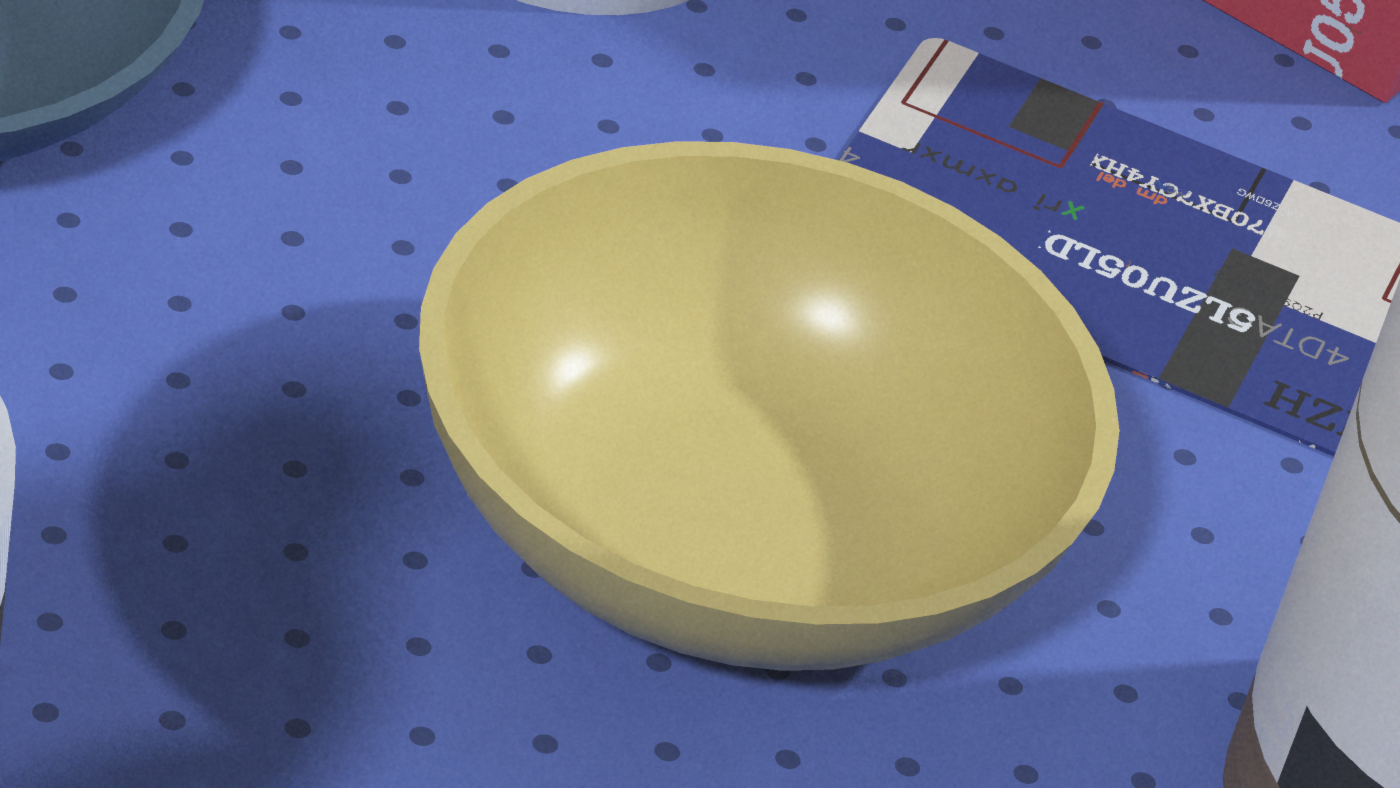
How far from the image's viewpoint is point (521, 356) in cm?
57.4

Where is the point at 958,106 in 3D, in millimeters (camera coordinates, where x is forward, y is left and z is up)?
(647, -38, 42)

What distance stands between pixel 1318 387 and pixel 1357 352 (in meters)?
0.011

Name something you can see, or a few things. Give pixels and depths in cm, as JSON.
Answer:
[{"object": "card", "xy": [1152, 237], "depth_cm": 63.2}]

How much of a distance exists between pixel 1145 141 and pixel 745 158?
0.284 feet

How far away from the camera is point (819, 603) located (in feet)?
1.838

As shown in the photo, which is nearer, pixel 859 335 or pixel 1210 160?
pixel 859 335

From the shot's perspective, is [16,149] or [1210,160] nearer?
[16,149]

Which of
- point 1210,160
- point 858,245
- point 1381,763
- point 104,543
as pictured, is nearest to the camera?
point 1381,763

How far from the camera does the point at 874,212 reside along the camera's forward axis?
0.588 metres

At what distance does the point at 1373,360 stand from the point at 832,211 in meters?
0.101

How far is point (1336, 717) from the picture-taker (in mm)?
520

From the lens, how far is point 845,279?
59.1 cm

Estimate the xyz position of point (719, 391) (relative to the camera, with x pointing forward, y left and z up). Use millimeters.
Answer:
(587, -3, 0)

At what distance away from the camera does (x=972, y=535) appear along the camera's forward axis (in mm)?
568

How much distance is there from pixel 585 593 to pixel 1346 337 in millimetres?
143

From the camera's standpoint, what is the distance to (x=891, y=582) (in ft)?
1.855

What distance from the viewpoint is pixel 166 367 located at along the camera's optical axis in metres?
0.578
